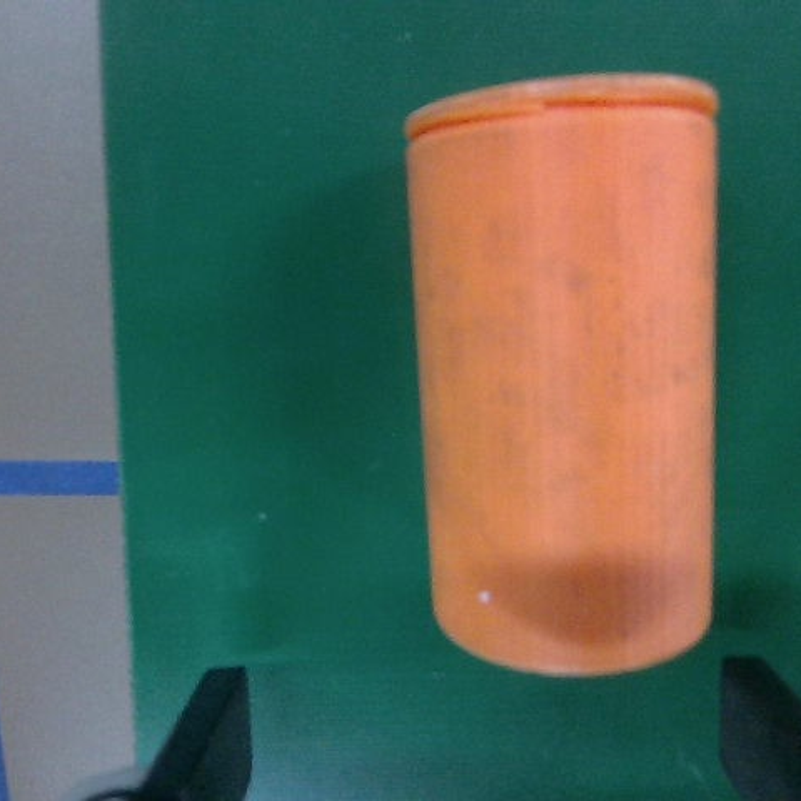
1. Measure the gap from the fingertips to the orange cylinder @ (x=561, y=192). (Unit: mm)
It's 101 mm.
